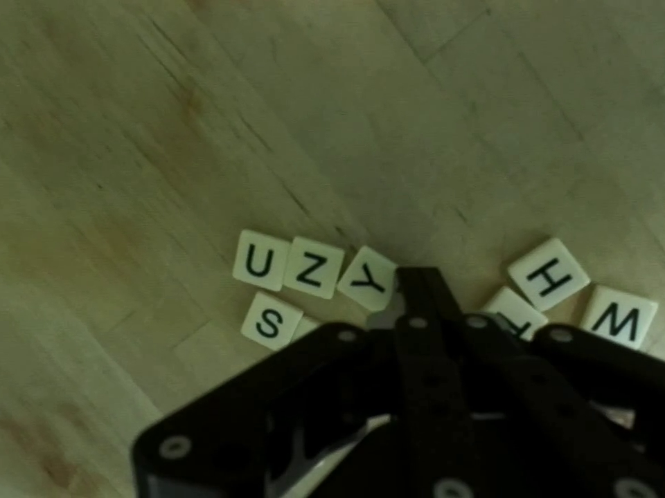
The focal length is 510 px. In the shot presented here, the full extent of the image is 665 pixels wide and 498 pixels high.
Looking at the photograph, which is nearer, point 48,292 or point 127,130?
point 127,130

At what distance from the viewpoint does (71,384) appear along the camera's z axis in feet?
0.702

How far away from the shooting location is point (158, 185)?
184 millimetres

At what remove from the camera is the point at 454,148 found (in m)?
0.165

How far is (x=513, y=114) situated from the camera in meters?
0.159

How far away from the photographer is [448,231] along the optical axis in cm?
17.2

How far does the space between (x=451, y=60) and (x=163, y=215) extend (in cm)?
11.3

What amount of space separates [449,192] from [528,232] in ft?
0.095

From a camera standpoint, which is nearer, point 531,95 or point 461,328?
point 461,328

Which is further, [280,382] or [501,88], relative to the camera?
[501,88]

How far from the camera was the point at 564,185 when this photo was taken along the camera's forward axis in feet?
0.532

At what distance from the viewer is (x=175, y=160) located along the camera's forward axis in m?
0.181

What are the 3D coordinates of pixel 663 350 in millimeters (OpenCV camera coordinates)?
(110, 34, 170)

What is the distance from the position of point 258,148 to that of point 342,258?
4.8 cm

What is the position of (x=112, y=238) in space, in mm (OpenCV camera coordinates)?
(-84, -4, 193)

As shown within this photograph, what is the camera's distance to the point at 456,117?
0.532ft

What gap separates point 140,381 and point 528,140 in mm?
172

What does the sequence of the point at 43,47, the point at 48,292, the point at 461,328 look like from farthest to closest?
1. the point at 48,292
2. the point at 43,47
3. the point at 461,328

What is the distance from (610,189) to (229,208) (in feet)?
0.412

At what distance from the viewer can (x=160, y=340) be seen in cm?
20.1

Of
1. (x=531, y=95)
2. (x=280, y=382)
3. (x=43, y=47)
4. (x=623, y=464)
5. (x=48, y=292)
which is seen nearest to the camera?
(x=623, y=464)

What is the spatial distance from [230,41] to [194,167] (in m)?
0.044

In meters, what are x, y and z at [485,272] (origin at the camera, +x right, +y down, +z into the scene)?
(0.052, 0.008, 0.173)
